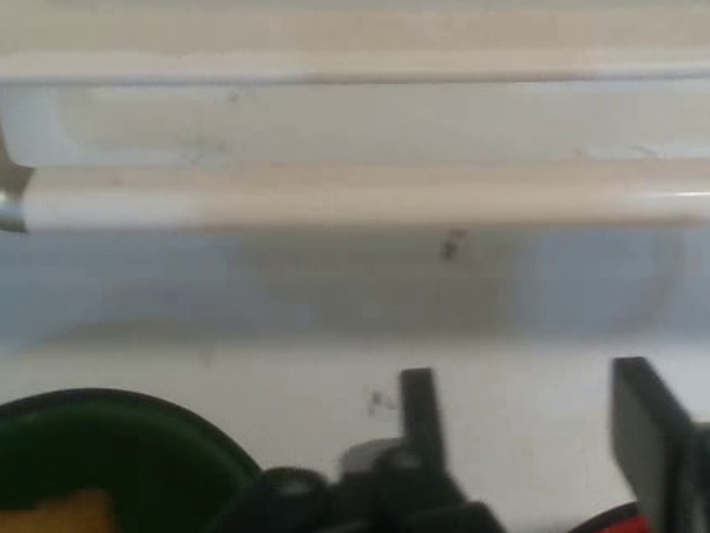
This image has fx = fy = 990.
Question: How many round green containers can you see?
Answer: You can see one round green container.

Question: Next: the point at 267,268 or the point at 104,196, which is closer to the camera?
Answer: Between the point at 267,268 and the point at 104,196, the one closer to the camera is the point at 104,196.

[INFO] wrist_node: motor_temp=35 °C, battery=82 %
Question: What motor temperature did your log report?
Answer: 35 °C

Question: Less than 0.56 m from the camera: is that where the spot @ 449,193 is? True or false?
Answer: true

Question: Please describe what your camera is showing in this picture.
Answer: Your dark gripper is over a pale surface, with part of a dark-rimmed green container holding something orange at lower left, a bit of something red at lower right, and a long pale horizontal bar across the upper part of the view.

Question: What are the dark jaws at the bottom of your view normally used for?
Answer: Gripping and picking up objects.

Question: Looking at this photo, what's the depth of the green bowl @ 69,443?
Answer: The z-distance from the camera to the green bowl @ 69,443 is 0.340 m.

